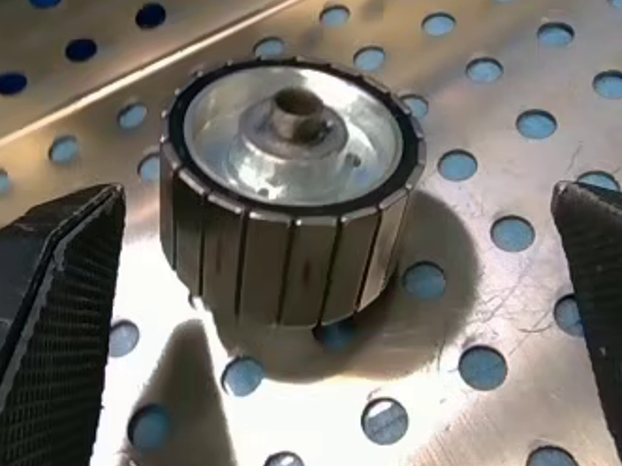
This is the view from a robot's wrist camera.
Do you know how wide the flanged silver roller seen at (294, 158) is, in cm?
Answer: 3.6 cm
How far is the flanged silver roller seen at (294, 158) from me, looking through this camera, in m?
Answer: 0.111 m
